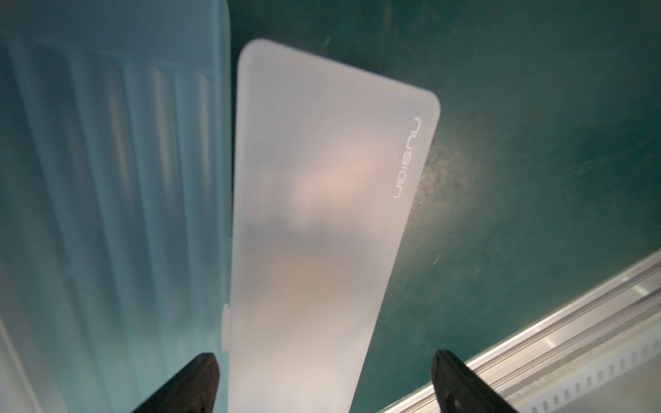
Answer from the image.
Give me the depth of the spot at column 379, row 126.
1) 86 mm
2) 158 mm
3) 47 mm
1

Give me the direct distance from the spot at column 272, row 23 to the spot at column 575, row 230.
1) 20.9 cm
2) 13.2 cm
1

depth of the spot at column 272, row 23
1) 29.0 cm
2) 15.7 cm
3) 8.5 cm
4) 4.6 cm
3

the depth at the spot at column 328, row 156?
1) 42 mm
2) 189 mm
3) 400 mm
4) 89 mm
4

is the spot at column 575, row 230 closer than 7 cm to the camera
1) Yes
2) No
2

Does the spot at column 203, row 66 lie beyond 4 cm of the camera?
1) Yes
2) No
1

